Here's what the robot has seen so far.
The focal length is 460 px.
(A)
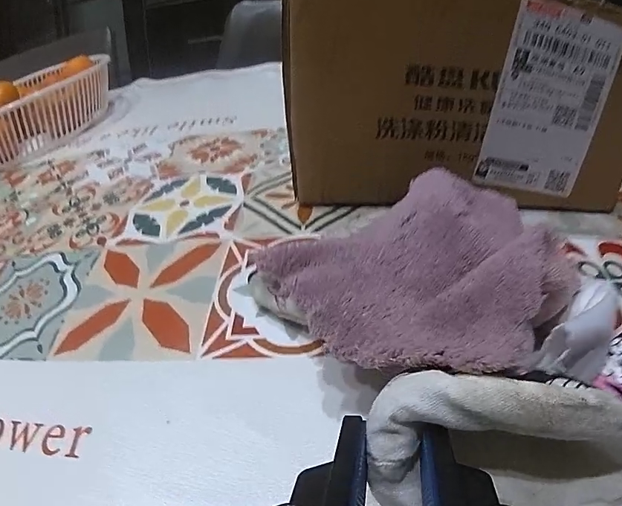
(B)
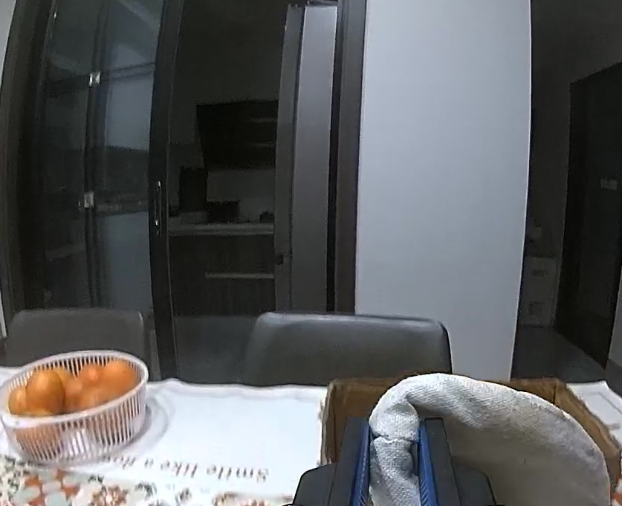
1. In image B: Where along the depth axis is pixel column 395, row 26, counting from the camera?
I'd estimate 142 centimetres.
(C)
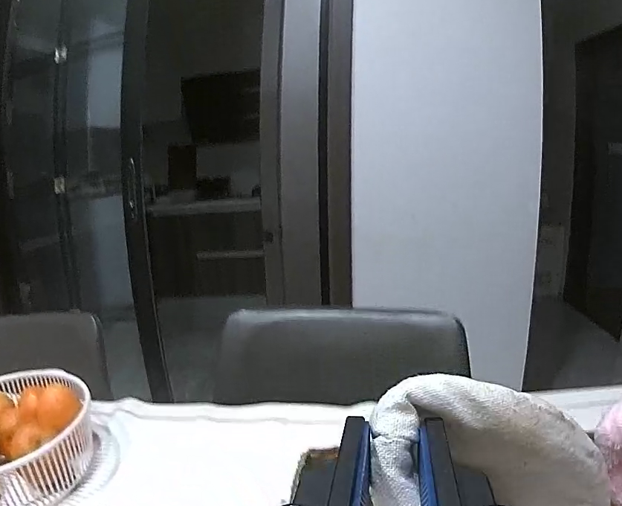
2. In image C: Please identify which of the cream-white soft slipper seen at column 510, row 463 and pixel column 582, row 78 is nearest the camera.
the cream-white soft slipper seen at column 510, row 463
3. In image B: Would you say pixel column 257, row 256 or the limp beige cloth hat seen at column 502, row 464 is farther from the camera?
Farther: pixel column 257, row 256
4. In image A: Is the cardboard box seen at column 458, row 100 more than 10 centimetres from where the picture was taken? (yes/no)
Yes
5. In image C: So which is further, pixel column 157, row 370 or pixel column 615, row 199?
That would be pixel column 615, row 199.
